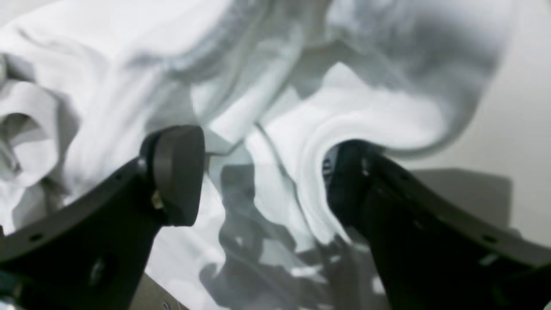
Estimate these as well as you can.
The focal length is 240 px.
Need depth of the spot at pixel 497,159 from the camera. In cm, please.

Close to 8.1 cm.

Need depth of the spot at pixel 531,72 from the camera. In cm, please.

Close to 7.4 cm.

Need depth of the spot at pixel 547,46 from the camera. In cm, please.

Close to 7.1 cm.

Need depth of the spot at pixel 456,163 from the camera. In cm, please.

Close to 8.0 cm.

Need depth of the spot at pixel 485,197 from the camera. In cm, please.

Close to 8.4 cm.

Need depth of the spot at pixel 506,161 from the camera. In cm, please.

Close to 8.0 cm.

